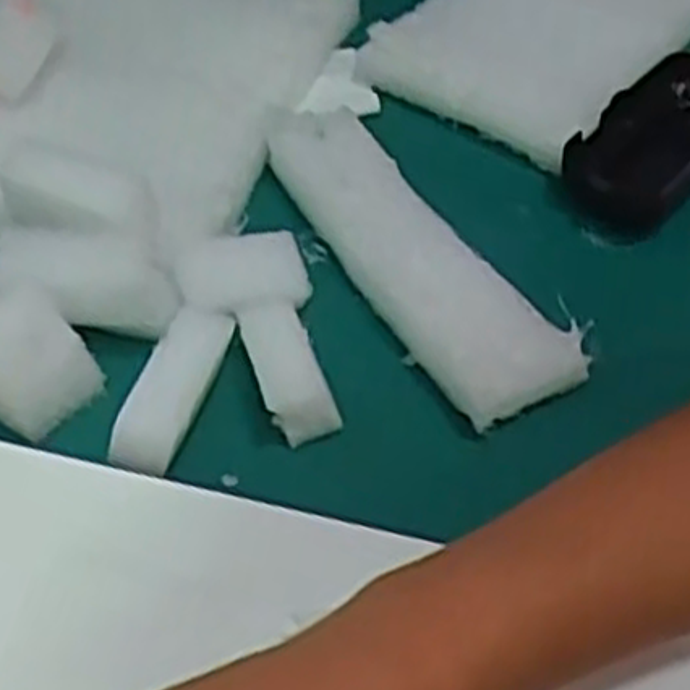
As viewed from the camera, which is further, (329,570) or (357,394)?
(357,394)

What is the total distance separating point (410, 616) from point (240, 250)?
0.653ft

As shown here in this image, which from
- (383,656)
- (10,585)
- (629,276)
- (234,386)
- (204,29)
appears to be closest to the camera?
(383,656)

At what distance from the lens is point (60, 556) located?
1.287 feet

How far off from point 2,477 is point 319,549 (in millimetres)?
111

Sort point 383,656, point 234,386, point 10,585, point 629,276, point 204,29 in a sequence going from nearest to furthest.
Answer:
point 383,656
point 10,585
point 234,386
point 629,276
point 204,29

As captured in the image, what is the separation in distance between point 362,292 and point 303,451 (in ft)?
0.25

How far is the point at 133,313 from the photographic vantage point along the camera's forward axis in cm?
44.5

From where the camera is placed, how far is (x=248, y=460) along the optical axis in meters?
0.42

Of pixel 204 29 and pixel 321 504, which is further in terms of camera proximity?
pixel 204 29

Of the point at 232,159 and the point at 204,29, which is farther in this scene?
the point at 204,29

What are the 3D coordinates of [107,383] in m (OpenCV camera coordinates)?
(-0.087, 0.014, 0.447)

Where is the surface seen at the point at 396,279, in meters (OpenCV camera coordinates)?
(0.019, -0.025, 0.451)

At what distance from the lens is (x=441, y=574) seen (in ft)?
1.03

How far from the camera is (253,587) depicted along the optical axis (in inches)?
15.16

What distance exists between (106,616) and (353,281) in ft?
0.54

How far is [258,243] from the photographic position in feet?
1.52

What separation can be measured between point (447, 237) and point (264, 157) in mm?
93

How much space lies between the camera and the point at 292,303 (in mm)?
453

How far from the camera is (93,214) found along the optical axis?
0.44m

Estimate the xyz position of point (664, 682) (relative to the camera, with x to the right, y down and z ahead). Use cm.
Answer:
(9.5, 10.0, 35.5)

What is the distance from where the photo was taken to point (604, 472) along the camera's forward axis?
341mm

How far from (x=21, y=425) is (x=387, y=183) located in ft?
0.57
